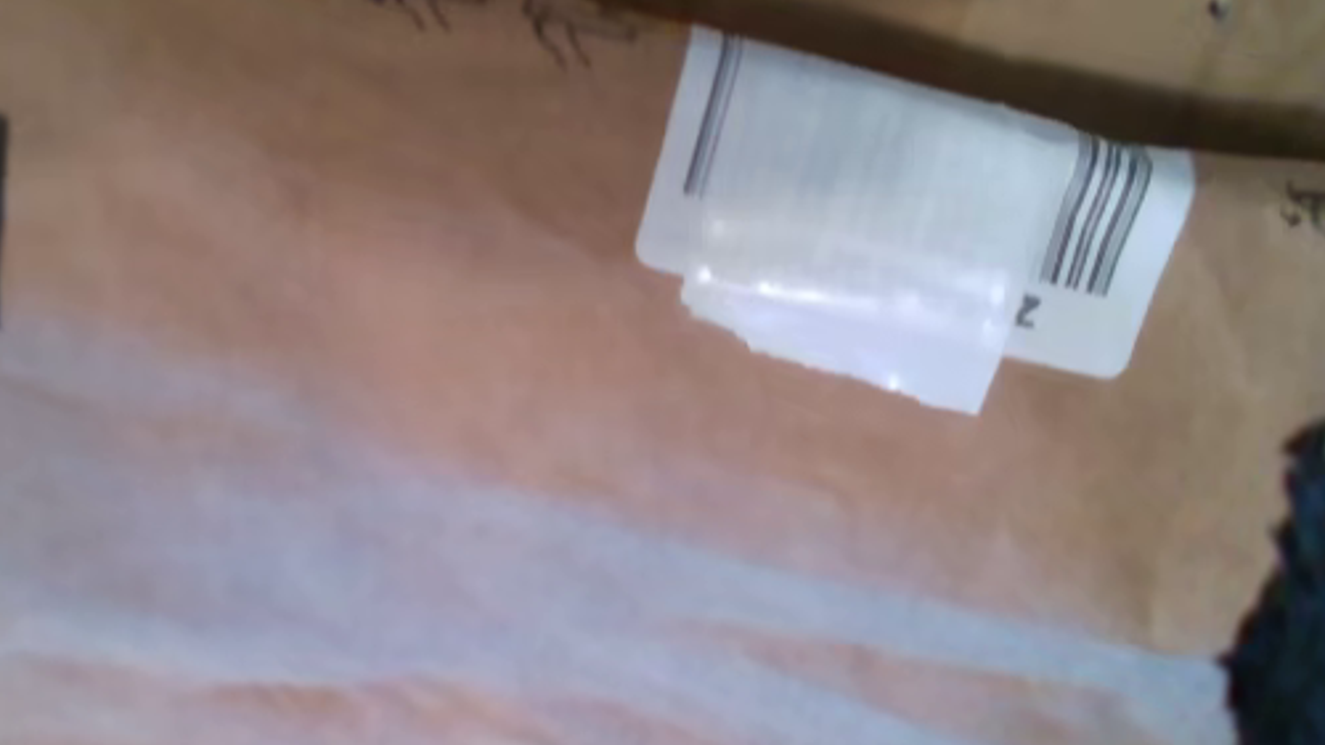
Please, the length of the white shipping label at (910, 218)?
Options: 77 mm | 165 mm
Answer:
77 mm
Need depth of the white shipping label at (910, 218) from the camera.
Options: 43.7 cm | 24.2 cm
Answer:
24.2 cm
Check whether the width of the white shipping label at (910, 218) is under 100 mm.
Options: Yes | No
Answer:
Yes
